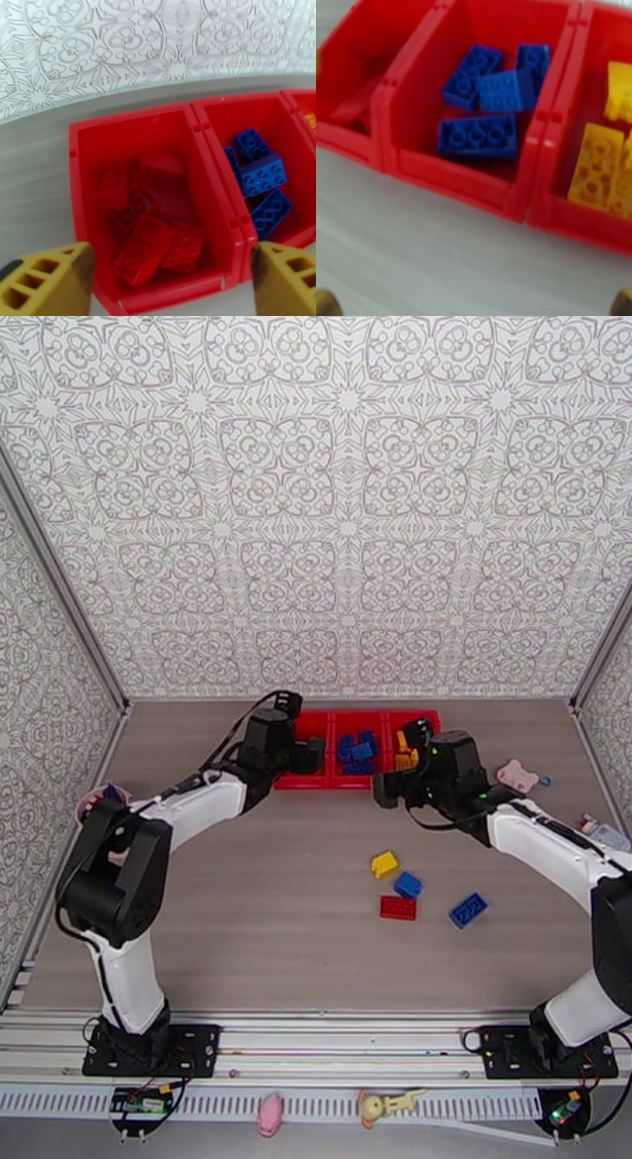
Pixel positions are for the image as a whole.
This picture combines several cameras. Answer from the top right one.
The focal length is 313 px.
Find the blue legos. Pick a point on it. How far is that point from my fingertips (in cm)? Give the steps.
Where the fingertips would meet: pixel (486, 314), depth ≈ 9.0 cm
Blue legos: pixel (500, 92), depth ≈ 24.8 cm
Forward = object depth - fingertip depth = 24.8 - 9.0 = 15.8 cm
Right of the fingertips ≈ 1.5 cm
Down from the fingertips ≈ -10.3 cm
Distance = sqrt(forward^2 + right^2 + down^2) = sqrt(15.8^2 + 1.5^2 + (-10.3)^2) = 18.9 cm
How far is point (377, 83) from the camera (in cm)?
30.2
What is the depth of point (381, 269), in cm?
24.7
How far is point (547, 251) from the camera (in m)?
0.23
